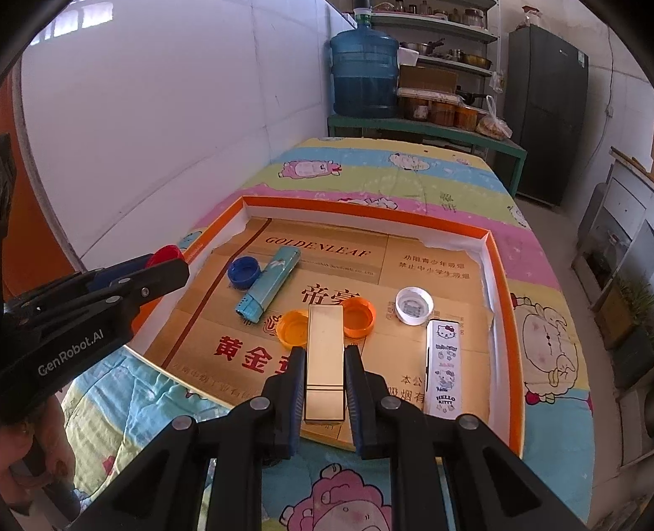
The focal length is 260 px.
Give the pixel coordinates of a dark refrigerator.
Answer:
(545,107)

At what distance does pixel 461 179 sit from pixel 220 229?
1.435ft

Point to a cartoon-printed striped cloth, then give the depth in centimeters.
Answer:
(412, 179), 42.1 centimeters

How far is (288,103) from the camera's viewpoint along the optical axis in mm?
573

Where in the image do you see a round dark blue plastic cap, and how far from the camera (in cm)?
(243, 270), 23.0 cm

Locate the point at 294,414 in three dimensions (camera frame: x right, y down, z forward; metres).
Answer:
(-0.011, 0.049, 0.074)

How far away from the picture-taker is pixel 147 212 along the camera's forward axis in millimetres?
258

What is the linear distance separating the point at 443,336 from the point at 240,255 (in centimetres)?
21.1

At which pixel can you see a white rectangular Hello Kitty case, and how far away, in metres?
[444,367], 0.153 metres

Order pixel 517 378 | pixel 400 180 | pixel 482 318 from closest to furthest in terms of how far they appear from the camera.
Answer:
pixel 517 378
pixel 482 318
pixel 400 180

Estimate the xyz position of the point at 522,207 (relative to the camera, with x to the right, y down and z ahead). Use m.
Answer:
(1.458, -0.476, 1.478)

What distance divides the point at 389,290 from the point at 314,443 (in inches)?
5.48

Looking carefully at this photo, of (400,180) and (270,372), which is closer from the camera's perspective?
(270,372)

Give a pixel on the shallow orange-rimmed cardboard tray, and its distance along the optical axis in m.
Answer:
[502, 288], 0.187 m

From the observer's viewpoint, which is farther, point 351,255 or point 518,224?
point 518,224

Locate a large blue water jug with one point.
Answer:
(365, 74)

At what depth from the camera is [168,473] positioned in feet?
0.130

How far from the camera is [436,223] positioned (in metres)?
0.260

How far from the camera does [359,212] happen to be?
0.283 m

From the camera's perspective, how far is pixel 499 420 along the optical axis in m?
0.121

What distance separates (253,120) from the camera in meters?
0.446

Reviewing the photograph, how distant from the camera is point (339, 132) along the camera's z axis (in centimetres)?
98.5

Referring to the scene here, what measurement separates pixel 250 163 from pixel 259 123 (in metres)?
0.097
